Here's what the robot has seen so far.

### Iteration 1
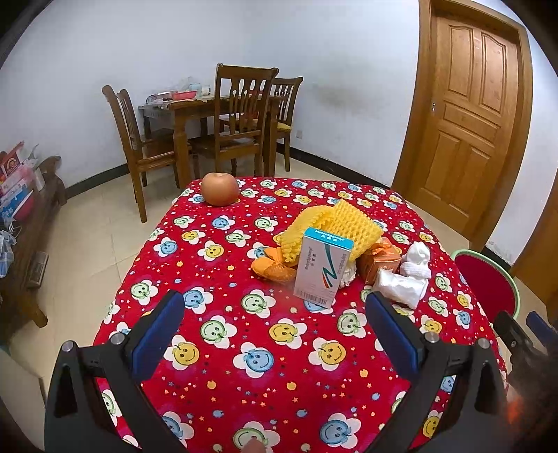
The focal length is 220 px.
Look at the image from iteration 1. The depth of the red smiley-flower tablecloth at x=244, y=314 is 0.225 m.
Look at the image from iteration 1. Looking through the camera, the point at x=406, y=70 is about 1.064 m away.

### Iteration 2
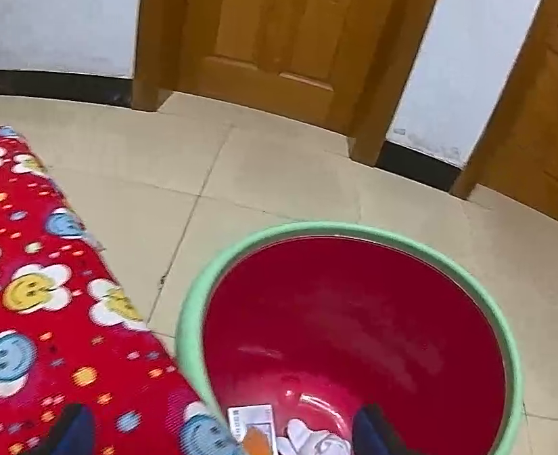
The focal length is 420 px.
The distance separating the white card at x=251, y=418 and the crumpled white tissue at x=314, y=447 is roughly 0.079 m.
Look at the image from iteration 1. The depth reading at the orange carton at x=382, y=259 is 0.244 m.
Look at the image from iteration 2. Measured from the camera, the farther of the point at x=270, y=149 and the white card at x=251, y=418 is the point at x=270, y=149.
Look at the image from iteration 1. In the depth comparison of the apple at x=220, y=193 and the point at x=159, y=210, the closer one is the apple at x=220, y=193.
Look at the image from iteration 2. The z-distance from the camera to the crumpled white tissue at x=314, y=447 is 0.409 m.
